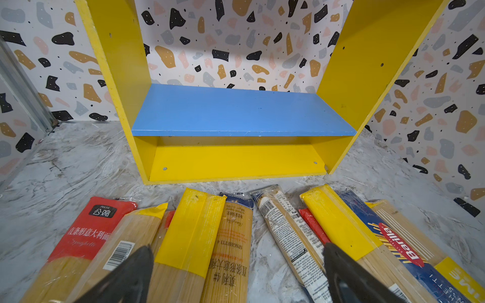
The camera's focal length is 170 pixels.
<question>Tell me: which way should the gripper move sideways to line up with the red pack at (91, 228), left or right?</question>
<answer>left</answer>
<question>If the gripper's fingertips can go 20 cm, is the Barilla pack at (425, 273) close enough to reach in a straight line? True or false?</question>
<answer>False.</answer>
